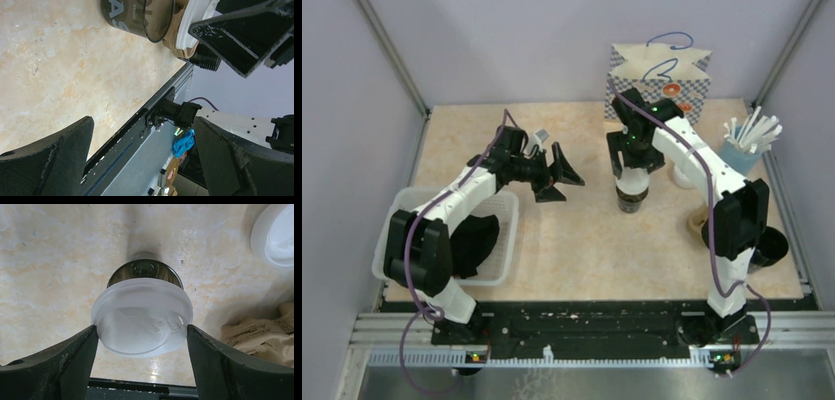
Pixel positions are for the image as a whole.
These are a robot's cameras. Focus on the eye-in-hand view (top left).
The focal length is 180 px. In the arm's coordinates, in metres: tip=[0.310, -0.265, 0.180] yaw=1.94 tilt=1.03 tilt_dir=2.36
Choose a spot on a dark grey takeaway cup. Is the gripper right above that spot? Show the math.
Dark grey takeaway cup: at (130, 16)
Spot straight below the gripper: (36, 78)
Offset right in the picture ~ 0.112 m
Offset up in the picture ~ 0.069 m
Picture right, in the arm's axes = (cos(yaw), sin(yaw)) = (cos(1.94), sin(1.94)) = (-0.361, 0.933)
Picture up, in the arm's axes = (-sin(yaw), cos(yaw)) = (-0.933, -0.361)
Move = offset right * picture right + offset up * picture up = 0.112 * (-0.361, 0.933) + 0.069 * (-0.933, -0.361) = (-0.105, 0.080) m
Target = tip + move = (0.310, -0.265) + (-0.105, 0.080) = (0.205, -0.185) m
Distance to move = sqrt((-0.105)**2 + 0.080**2) = 0.132 m
Lined up (within 0.02 m)? 0.132 >= 0.02, so no
